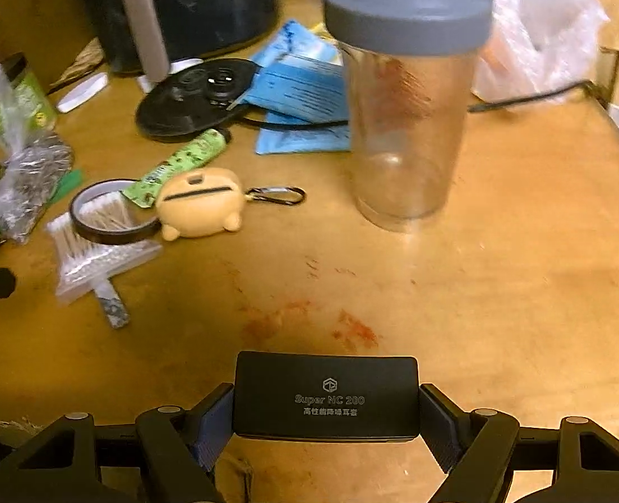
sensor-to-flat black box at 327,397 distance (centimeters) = 11.6
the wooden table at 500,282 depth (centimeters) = 26.8
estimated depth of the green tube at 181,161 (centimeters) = 34.8
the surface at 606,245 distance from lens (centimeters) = 27.4
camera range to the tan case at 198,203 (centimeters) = 29.6
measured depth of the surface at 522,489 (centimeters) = 17.3
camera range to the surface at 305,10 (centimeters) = 56.4
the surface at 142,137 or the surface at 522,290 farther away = surface at 142,137
